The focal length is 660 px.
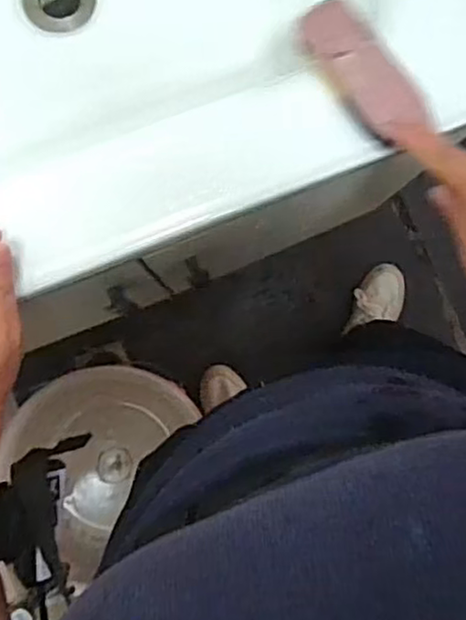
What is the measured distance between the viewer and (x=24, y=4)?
54.7 cm

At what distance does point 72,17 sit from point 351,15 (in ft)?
0.900

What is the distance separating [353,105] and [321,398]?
18.2cm

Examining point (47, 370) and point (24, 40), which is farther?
point (47, 370)

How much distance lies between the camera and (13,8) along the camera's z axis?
54.5 centimetres

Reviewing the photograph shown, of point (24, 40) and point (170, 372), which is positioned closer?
point (24, 40)

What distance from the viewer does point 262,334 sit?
132.2 centimetres

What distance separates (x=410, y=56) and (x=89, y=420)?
2.703 feet

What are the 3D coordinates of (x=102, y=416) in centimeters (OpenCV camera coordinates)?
(-21.2, 17.3, 111.9)

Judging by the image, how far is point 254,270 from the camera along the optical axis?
130.8 cm

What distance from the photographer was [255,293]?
51.75 inches

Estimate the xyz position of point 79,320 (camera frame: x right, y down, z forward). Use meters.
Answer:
(-0.208, 0.012, 0.920)

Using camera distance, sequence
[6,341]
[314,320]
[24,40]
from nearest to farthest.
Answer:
1. [6,341]
2. [24,40]
3. [314,320]

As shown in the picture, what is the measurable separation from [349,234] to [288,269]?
140 millimetres

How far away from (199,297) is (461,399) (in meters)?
0.957

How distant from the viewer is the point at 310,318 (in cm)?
129.6

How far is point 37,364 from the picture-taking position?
4.290ft

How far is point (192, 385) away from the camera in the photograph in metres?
1.357

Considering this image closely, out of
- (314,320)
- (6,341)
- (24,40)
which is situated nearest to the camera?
(6,341)

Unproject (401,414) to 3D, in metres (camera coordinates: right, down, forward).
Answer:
(0.094, 0.057, 0.371)

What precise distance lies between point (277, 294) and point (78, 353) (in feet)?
1.339

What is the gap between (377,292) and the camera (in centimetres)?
129.8
